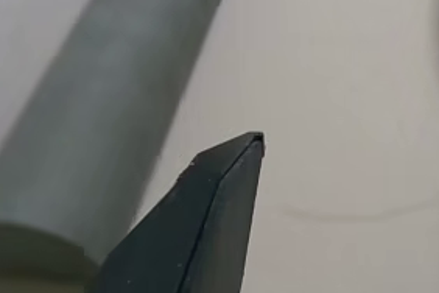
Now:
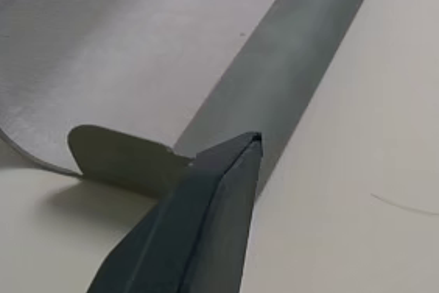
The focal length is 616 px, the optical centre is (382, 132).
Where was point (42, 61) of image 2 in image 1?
out of view
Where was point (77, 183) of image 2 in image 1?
out of view
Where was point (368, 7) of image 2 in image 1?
out of view
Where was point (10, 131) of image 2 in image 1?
out of view
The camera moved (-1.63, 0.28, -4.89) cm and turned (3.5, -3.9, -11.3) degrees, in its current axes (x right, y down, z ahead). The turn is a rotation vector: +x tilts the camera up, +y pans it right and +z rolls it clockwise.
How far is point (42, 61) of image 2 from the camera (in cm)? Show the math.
In image 1: out of view, so can't triangulate
Estimated depth ≈ 19.9 cm
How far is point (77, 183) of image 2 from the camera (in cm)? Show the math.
In image 1: out of view, so can't triangulate
Estimated depth ≈ 19.7 cm
